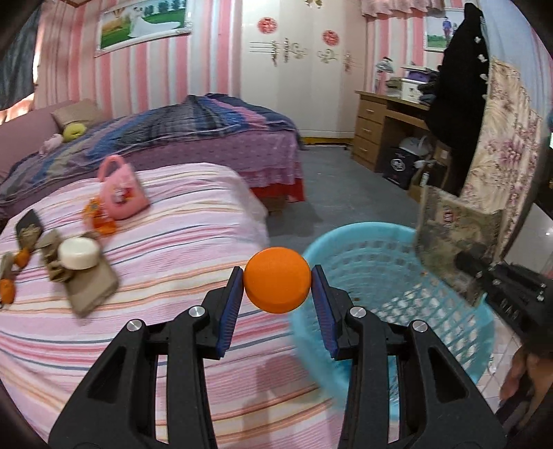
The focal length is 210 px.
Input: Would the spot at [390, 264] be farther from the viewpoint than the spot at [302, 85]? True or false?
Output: false
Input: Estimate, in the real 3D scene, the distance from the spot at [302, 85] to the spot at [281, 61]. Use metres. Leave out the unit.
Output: 0.37
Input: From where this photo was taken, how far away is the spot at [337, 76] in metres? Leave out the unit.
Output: 2.03
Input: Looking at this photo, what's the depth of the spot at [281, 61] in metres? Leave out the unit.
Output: 1.79
